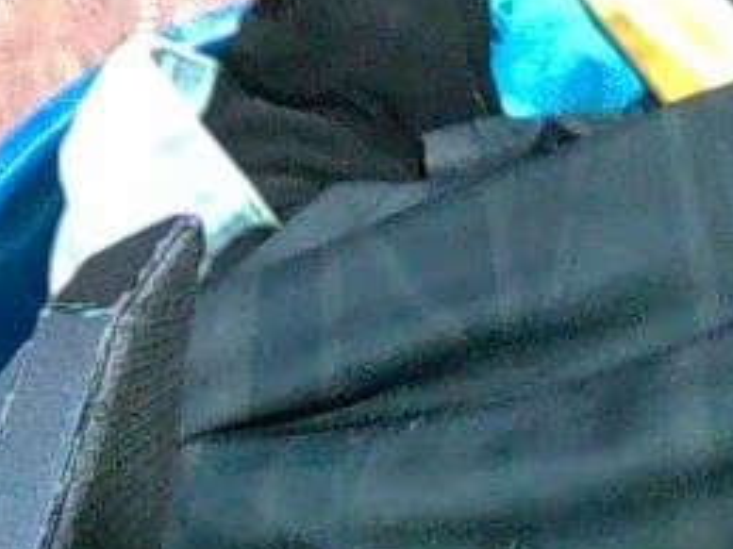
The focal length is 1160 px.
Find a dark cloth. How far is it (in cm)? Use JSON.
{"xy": [360, 49], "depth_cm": 37.2}
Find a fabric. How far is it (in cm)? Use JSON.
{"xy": [553, 63], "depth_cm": 37.5}
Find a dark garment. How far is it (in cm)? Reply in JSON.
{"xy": [496, 544], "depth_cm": 25.4}
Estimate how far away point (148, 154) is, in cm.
33.5
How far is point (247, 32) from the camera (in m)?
0.38
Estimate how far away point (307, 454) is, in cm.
27.2
